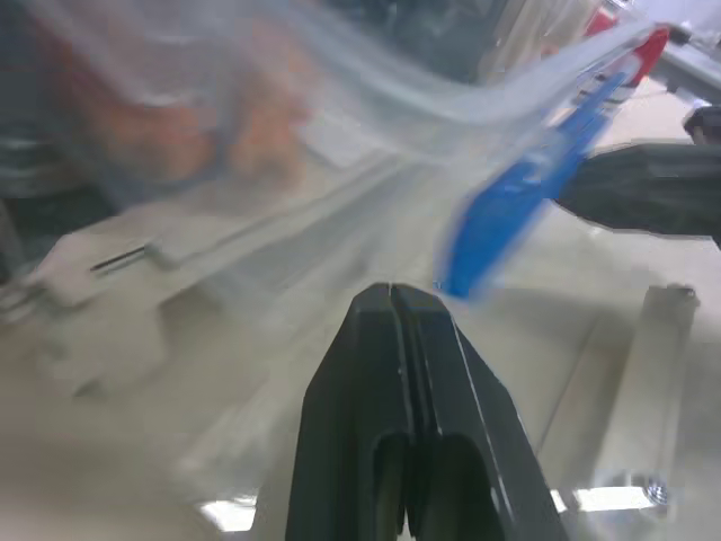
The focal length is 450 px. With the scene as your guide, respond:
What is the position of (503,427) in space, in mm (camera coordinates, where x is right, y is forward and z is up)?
(20, 61, -21)

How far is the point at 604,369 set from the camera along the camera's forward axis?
0.563 ft

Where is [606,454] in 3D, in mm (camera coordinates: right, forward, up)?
(81, 144, -60)

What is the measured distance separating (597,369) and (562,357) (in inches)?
0.55

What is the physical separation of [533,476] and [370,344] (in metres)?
0.029

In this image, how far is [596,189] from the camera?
0.148 metres

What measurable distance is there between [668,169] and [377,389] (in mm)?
138

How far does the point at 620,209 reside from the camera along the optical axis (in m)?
0.149

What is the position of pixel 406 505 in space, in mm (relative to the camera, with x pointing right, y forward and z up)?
(6, 62, -33)

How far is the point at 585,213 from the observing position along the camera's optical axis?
0.503 feet

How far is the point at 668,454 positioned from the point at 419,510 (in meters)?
0.133

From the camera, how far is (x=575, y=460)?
14.0cm

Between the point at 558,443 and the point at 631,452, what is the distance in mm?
27

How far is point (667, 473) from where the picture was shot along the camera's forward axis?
0.470ft

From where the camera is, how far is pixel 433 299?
80 millimetres

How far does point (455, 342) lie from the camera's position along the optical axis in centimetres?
7.1

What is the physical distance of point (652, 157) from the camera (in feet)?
0.480
